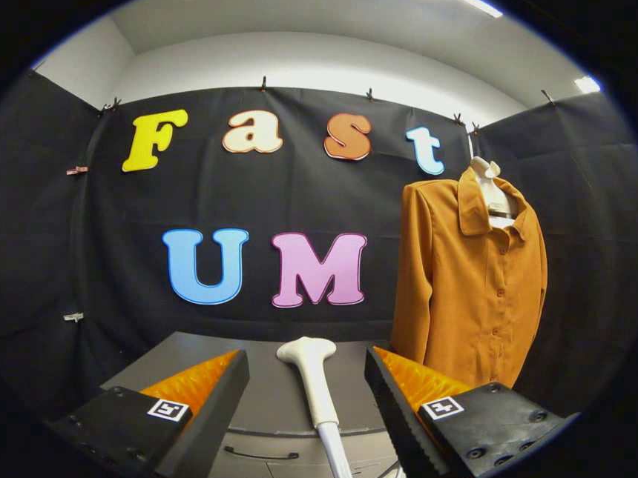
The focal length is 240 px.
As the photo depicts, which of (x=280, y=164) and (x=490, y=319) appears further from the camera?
(x=280, y=164)

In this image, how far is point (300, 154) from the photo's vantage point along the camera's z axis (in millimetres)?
889

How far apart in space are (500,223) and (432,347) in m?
0.33

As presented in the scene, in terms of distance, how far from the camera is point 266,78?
34.42 inches

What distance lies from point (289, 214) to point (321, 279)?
30.3 cm

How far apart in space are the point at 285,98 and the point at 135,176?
28.61 inches

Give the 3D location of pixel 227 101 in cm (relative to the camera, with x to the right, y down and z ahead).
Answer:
(-37.5, -67.7, 81.8)

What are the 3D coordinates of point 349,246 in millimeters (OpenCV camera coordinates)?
(115, 32, 924)

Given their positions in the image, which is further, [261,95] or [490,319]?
[261,95]

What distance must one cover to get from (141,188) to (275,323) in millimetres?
812

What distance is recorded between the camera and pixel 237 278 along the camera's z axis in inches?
33.02

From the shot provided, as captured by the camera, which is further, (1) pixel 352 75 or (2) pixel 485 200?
(1) pixel 352 75

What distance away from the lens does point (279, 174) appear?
2.871ft

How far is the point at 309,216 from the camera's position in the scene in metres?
0.90

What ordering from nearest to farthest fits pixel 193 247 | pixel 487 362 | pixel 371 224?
pixel 487 362 < pixel 193 247 < pixel 371 224

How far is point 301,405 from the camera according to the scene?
28.4 cm

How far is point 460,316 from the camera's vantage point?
379 millimetres

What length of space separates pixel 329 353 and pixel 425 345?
18.6 centimetres

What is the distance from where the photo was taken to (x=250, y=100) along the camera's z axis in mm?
841

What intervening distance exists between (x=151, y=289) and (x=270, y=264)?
0.49 meters

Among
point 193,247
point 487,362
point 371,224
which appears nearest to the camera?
point 487,362

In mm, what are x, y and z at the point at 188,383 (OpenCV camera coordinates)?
(-63, 80, 85)

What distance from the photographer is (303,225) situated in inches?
35.13
